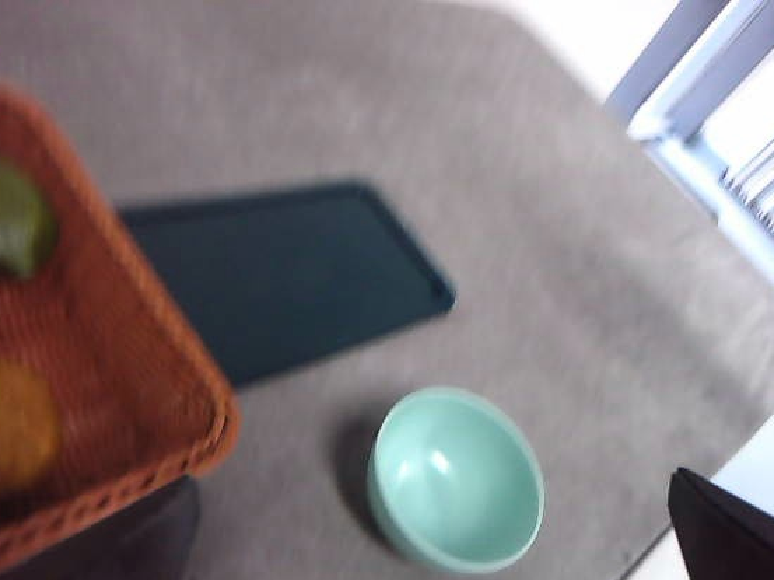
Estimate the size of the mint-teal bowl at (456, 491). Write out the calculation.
Physical span ≈ 12.1 cm
Opposite edges: (456, 388), (456, 570)
Span in pixels = 570 - 388 = 182 px
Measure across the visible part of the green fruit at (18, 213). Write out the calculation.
Physical span ≈ 6.3 cm
Opposite edges: (18, 170), (18, 276)
Span in pixels = 276 - 170 = 106 px
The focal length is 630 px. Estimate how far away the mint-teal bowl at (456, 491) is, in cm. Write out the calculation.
Depth = focal length * physical span / span in pixels = 630 * 12.1 / 182 = 41.9 cm
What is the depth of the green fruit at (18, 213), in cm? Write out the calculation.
Depth = focal length * physical span / span in pixels = 630 * 6.3 / 106 = 37.4 cm
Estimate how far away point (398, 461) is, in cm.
43.0
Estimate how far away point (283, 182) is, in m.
0.56
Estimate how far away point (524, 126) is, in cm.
85.4
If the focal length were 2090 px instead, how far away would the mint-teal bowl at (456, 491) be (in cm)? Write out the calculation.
Depth = focal length * physical span / span in pixels = 2090 * 12.1 / 182 = 139.0 cm
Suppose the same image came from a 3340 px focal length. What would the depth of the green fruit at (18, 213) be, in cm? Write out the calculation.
Depth = focal length * physical span / span in pixels = 3340 * 6.3 / 106 = 198.5 cm
